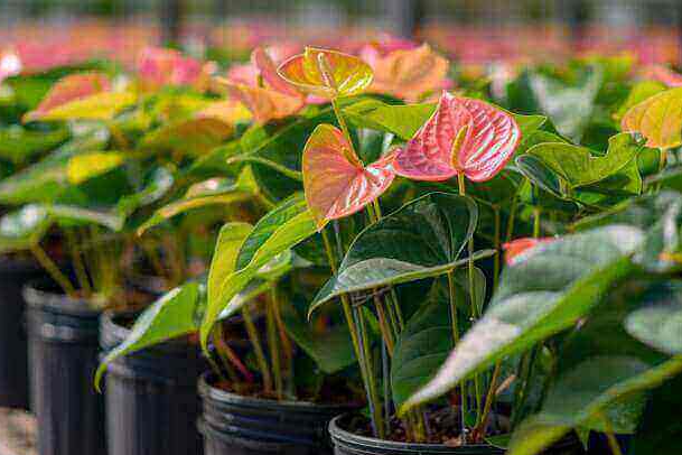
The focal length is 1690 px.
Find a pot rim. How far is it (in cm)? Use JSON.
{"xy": [403, 446], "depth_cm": 108.4}
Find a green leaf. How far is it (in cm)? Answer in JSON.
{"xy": [539, 302], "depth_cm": 87.8}
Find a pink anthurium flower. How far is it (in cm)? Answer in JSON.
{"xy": [460, 141], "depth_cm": 99.8}
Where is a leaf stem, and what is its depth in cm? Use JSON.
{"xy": [357, 343], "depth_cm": 121.7}
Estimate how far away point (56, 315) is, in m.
1.716
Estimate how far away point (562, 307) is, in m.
0.870
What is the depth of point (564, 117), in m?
1.414
